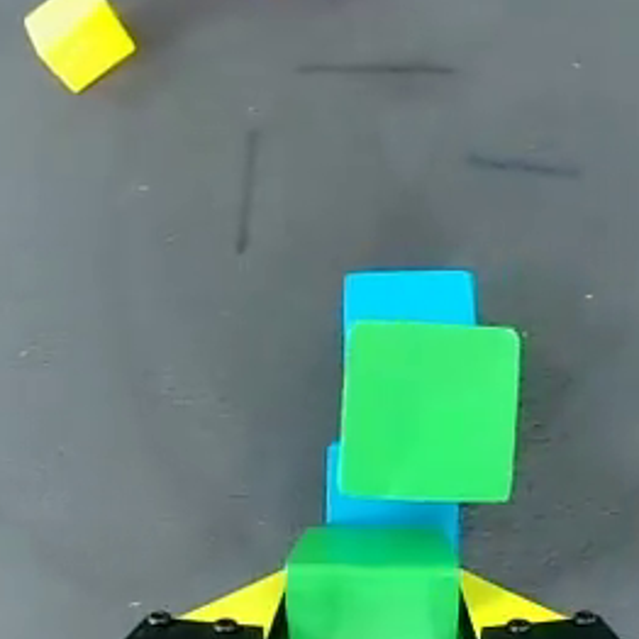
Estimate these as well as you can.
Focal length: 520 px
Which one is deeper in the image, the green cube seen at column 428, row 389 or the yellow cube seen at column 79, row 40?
The yellow cube is more distant.
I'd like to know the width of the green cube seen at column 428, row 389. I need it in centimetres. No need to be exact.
My estimate is 3cm.
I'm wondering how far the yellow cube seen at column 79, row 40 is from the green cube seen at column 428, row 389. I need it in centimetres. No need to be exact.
approx 17cm
